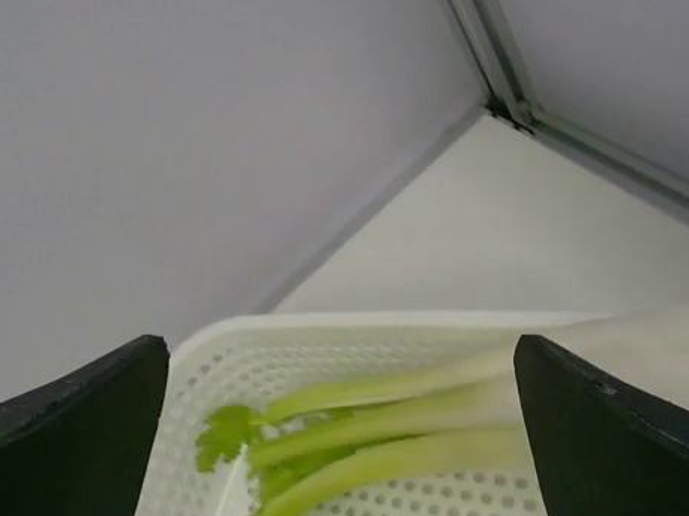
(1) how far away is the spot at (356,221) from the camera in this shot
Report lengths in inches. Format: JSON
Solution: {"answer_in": 19.9}
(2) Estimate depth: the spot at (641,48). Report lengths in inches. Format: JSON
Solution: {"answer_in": 13.1}
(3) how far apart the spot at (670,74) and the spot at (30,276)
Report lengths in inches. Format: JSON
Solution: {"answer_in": 16.9}
